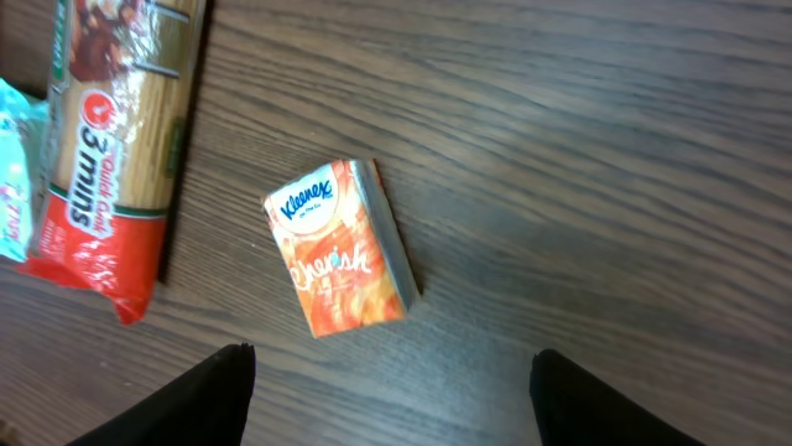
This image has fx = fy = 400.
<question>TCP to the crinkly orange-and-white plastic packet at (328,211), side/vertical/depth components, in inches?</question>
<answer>1 in left, 0 in up and 3 in forward</answer>
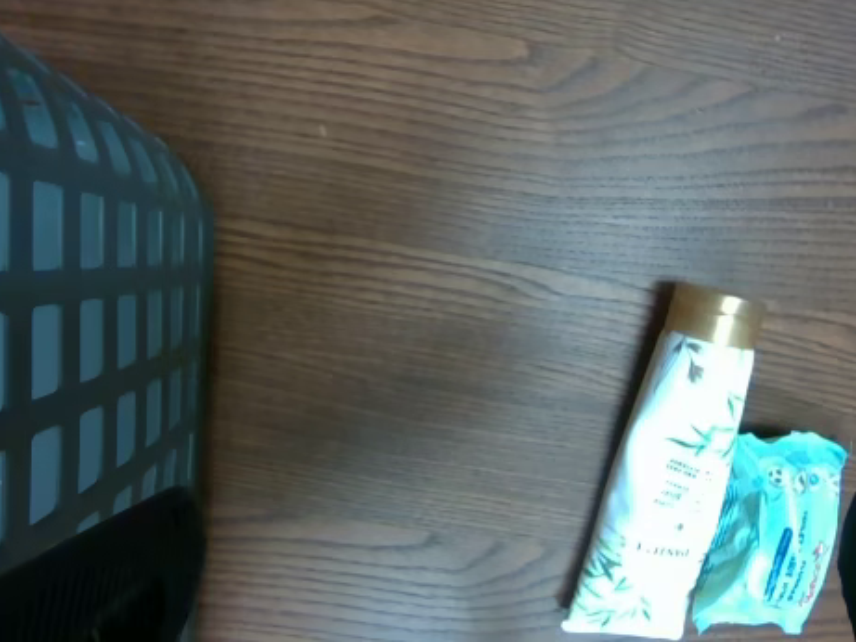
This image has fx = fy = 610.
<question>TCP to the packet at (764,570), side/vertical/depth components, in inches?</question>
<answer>5 in right, 8 in down and 6 in forward</answer>
